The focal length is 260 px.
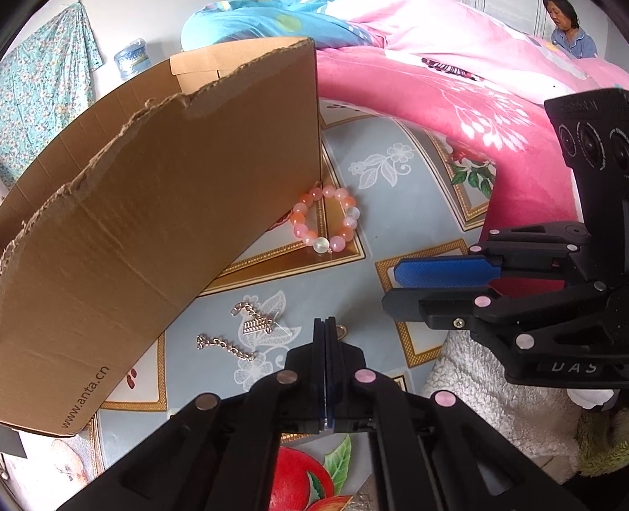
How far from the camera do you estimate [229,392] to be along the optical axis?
118 millimetres

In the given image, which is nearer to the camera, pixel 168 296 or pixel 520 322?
pixel 520 322

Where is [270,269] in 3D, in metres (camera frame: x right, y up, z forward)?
(-0.028, -0.009, 0.159)

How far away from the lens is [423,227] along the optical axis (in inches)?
6.50

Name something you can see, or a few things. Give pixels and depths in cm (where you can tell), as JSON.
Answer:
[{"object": "patterned tablecloth", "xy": [402, 219], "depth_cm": 17.0}, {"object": "pink bead bracelet", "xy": [326, 223]}, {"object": "cardboard box", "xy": [154, 219], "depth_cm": 9.8}, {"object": "pink quilt", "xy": [423, 95], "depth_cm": 24.1}]

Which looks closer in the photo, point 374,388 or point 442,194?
point 374,388

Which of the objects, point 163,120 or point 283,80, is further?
point 283,80

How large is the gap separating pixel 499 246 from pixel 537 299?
5.3 centimetres

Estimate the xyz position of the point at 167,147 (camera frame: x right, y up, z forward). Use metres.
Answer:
(-0.060, 0.045, 0.084)

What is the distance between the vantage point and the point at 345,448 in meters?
0.099

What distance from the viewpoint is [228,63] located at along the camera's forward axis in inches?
6.04

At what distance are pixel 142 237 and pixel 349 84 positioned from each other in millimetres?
302

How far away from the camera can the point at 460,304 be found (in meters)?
0.094

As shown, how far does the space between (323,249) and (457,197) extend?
11.1 centimetres

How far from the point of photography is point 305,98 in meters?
0.129

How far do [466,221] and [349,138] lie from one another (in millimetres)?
124

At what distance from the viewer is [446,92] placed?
9.38 inches

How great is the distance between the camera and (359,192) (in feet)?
0.617
